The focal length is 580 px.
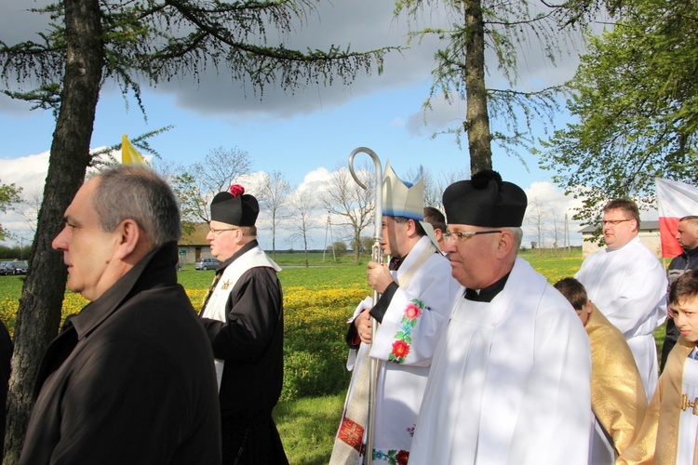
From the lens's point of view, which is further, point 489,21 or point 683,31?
point 683,31

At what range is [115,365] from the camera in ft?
4.66

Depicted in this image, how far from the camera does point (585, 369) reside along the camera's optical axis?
2.07 m

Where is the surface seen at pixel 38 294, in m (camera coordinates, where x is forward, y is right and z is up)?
(3.93, -2.10, -0.42)

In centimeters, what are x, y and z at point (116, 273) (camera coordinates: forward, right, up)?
(173, -69, -12)

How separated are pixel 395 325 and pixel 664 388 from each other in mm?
1542

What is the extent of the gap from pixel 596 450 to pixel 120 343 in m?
2.93

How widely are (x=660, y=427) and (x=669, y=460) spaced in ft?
0.56

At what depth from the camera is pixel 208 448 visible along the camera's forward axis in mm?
1599

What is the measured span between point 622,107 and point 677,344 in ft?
35.7

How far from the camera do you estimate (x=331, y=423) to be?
20.8 feet

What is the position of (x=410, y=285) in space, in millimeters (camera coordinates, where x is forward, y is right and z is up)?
(3457, 368, -312)

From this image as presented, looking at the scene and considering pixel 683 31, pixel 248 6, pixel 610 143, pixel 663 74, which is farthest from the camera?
pixel 610 143

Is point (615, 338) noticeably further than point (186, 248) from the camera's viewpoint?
No

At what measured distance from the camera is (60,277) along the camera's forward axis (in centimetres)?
400

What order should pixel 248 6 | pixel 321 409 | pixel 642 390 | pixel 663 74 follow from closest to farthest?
pixel 642 390, pixel 248 6, pixel 321 409, pixel 663 74

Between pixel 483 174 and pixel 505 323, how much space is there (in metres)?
0.69

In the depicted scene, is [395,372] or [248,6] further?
[248,6]

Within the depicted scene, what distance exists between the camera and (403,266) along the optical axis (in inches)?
143

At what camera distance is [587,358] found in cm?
209

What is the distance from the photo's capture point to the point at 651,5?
10.4 meters

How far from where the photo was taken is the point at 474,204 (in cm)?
248

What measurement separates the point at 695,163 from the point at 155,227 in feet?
39.4
